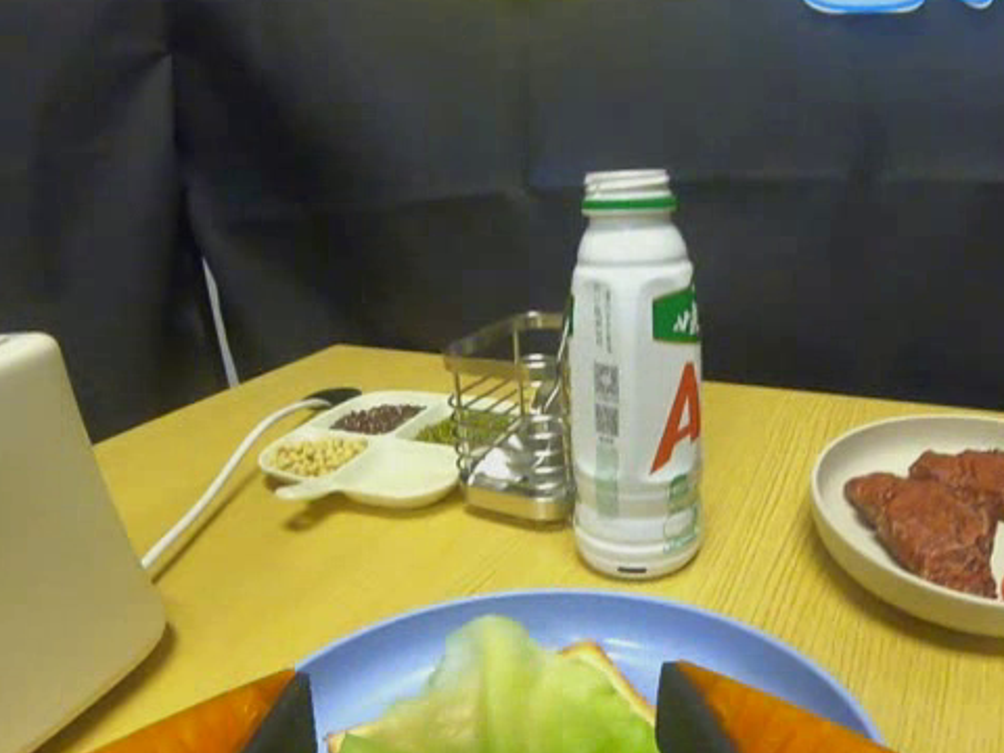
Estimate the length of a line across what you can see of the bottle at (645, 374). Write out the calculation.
Physical span: about 5.7 cm
Opposite edges: (565, 374), (701, 374)
Apparent span = 701 - 565 = 136 px
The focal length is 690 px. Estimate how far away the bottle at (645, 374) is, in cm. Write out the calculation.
Depth = focal length * physical span / apparent span = 690 * 5.7 / 136 = 28.9 cm
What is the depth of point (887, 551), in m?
0.291
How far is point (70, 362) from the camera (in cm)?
83.3
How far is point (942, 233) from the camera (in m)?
0.463
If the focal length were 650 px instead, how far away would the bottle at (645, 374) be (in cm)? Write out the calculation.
Depth = focal length * physical span / apparent span = 650 * 5.7 / 136 = 27.2 cm
